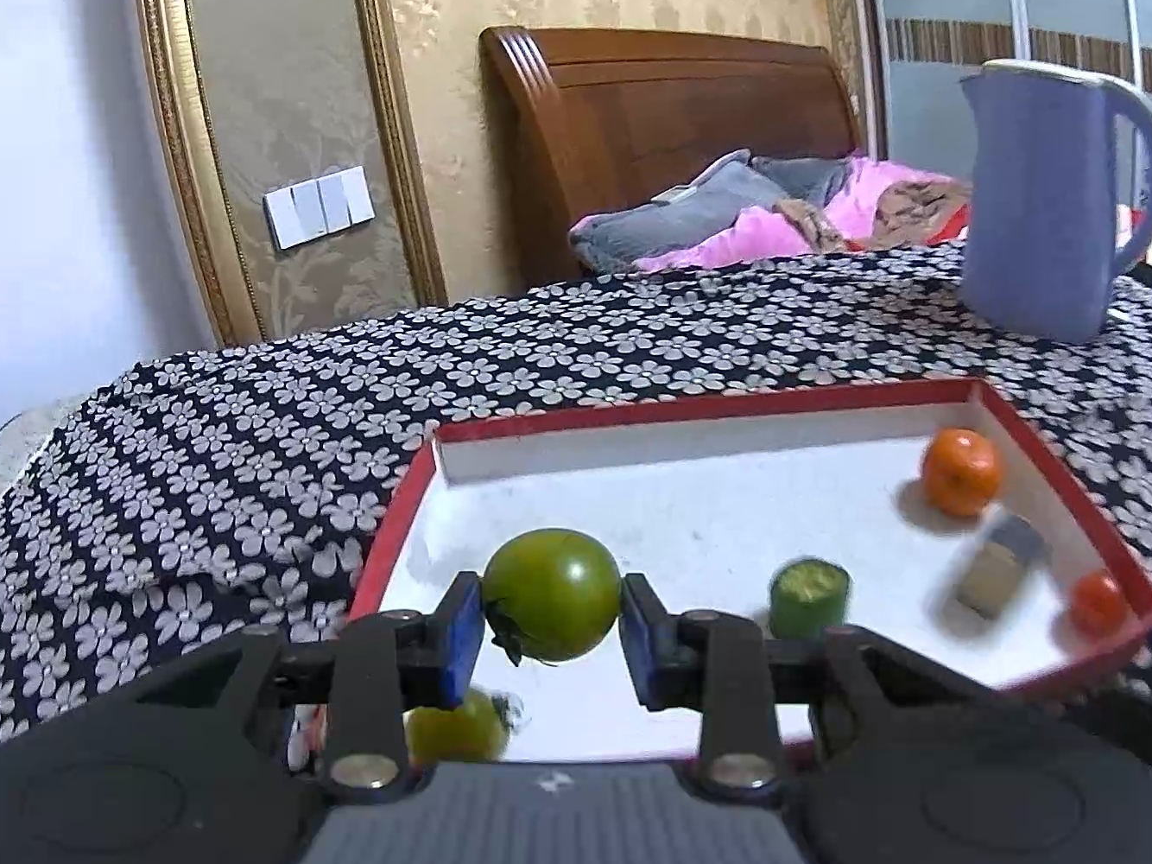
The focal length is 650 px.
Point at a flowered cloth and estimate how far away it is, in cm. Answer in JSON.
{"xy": [230, 485], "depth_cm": 39.6}
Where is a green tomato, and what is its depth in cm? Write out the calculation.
Position in the image: (551, 594)
Endpoints: (550, 528), (550, 664)
Apparent span = 664 - 528 = 136 px
Actual span ≈ 3.1 cm
Depth = focal length × actual span / apparent span = 650 × 3.1 / 136 = 14.8 cm
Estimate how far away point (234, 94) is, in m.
0.749
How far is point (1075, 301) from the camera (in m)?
0.397
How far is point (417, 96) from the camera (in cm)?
101.0
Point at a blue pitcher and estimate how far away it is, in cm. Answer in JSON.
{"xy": [1050, 200], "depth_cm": 38.0}
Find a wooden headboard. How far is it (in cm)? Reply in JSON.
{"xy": [661, 130], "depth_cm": 135.6}
